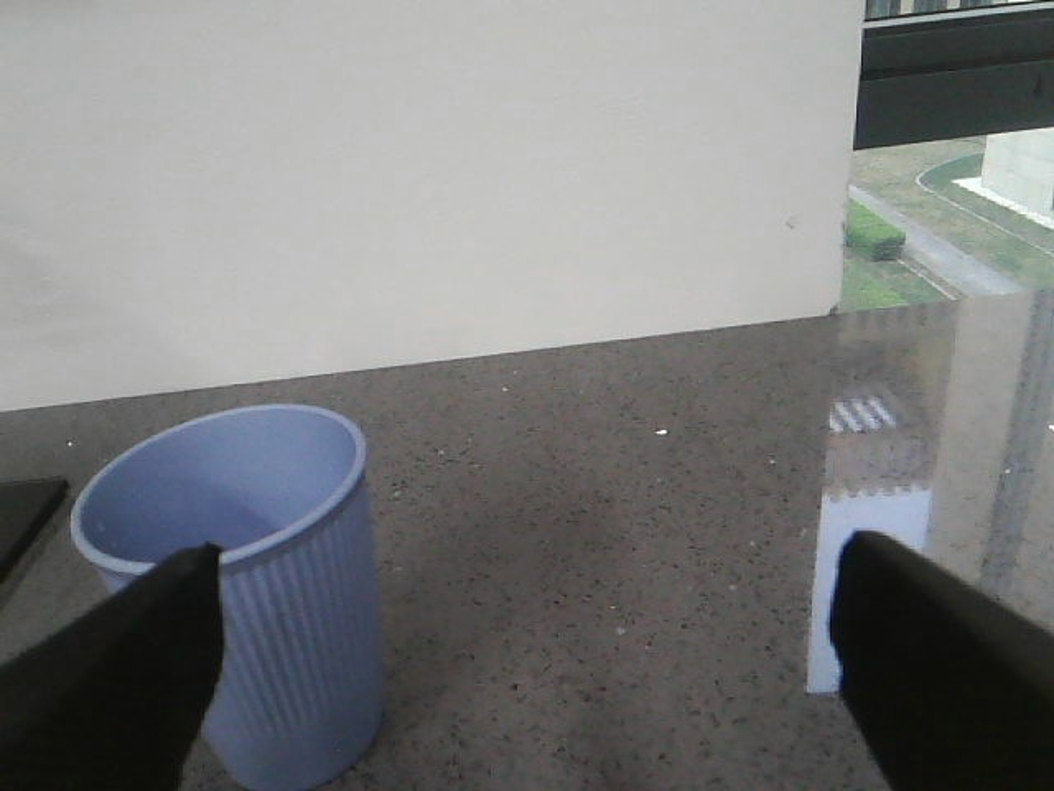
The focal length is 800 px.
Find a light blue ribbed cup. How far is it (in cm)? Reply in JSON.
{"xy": [261, 482], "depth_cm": 28.1}
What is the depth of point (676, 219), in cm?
51.1
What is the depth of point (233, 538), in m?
0.288
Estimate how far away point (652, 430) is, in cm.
44.0
